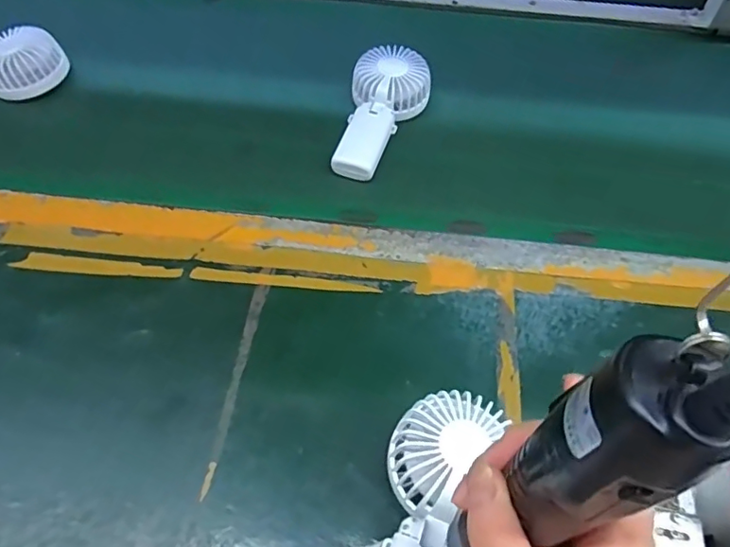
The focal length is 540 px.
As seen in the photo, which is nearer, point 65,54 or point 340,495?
point 340,495

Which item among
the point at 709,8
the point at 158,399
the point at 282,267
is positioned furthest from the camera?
the point at 709,8

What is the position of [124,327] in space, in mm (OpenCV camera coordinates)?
(-199, 45, 448)

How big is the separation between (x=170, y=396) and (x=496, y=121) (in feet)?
1.513

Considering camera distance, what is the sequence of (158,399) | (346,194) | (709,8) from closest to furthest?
(158,399) → (346,194) → (709,8)

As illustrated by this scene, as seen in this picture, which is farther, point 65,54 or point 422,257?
point 65,54

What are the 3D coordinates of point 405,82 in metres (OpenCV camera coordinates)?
(0.044, -0.207, 0.586)

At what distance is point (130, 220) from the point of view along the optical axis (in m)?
0.512

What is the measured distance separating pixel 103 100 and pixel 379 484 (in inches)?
20.71

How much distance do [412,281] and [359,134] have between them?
0.176 meters

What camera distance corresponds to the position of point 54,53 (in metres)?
0.609

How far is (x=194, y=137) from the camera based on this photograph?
1.923 ft

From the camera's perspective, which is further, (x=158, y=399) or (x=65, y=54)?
(x=65, y=54)

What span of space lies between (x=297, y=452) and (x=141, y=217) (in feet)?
0.900

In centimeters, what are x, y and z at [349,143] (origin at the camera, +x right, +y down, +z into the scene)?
(-1.6, -13.3, 55.3)

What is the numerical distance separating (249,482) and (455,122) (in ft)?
1.415

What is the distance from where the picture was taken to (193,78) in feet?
2.193

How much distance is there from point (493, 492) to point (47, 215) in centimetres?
48.2

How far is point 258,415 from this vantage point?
41.2 centimetres

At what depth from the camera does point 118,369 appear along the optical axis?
427 millimetres

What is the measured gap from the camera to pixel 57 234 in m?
0.500

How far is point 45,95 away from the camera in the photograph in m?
0.624

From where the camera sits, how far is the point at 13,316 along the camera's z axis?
1.473 feet
